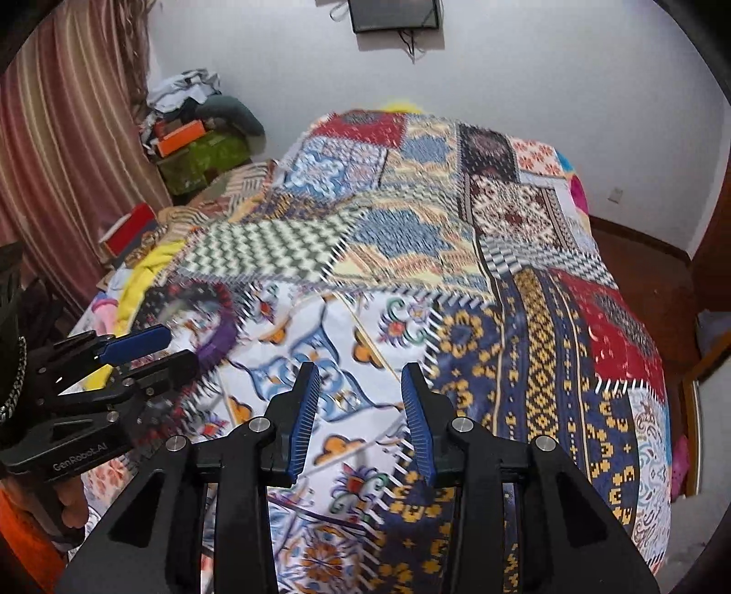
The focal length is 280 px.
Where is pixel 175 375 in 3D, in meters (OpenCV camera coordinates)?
(-0.105, 0.043, 0.136)

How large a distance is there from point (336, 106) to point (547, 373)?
156.4cm

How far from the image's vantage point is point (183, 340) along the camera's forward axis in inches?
10.02

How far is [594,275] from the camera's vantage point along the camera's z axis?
12.31 inches

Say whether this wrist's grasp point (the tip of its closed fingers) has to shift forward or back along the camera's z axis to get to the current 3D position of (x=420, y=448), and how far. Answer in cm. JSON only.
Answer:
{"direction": "back", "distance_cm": 5.0}

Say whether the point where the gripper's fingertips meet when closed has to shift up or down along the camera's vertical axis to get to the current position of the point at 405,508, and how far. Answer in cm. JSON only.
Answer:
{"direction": "down", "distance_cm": 8.5}

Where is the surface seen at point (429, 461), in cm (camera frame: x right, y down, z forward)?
(2.0, 4.4, 6.8)

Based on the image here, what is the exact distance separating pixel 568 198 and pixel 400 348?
0.557 meters

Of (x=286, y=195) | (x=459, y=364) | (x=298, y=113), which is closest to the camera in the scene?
(x=459, y=364)

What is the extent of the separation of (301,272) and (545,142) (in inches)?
57.42

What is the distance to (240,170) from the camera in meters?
1.034

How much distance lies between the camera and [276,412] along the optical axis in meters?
0.084

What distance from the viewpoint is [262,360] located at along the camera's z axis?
0.845 ft

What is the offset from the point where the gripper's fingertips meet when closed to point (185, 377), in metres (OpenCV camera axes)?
(-0.104, 0.009, 0.015)

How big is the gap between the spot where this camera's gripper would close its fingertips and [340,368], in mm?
116

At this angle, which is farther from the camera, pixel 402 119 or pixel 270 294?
pixel 402 119

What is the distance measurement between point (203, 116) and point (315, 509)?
173.0 cm

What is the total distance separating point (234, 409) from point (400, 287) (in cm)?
19.0

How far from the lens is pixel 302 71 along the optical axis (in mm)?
1109

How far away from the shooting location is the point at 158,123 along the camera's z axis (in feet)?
3.599

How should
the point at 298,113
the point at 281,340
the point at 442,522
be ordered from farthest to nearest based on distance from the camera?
the point at 298,113, the point at 281,340, the point at 442,522

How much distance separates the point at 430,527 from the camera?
0.114 meters

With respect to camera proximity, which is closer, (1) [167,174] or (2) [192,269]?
(2) [192,269]

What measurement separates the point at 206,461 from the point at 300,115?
5.641 ft

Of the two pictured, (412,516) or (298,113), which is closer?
(412,516)

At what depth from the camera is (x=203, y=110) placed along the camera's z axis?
3.653ft

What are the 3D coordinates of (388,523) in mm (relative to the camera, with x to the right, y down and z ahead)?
(19, 131, 129)
